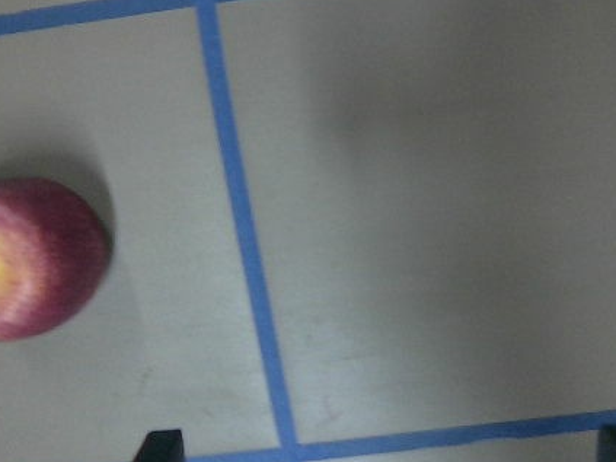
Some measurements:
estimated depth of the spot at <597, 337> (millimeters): 323
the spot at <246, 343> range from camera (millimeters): 338
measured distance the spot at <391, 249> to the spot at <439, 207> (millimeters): 31
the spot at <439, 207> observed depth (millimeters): 320
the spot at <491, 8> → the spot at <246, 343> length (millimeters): 198
